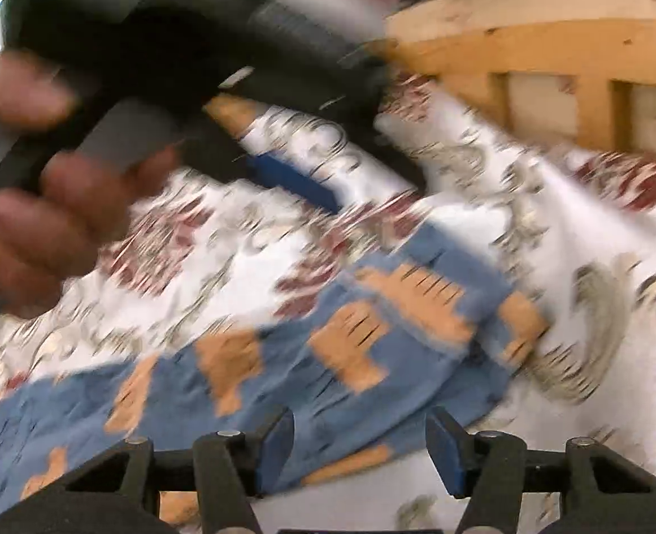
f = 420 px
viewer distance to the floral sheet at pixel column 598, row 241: 6.4 inches
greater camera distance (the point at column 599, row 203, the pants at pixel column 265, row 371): The pants at pixel column 265, row 371
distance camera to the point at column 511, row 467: 2.8 inches
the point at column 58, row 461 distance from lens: 8.9 inches
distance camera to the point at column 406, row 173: 5.5 inches
